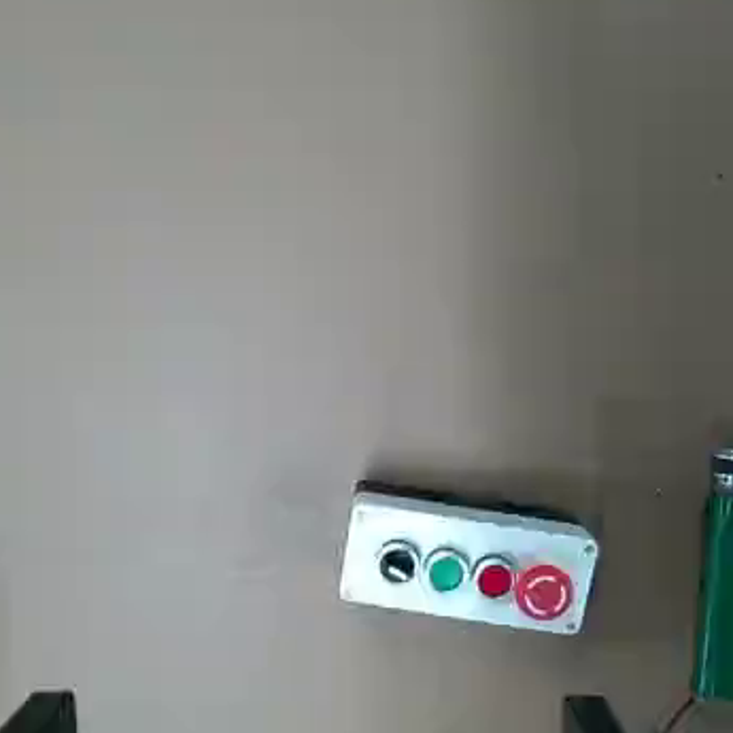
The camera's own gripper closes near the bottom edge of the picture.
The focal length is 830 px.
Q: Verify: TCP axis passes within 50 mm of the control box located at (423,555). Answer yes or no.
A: No.
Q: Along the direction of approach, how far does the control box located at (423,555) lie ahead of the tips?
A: ~40.2 cm.
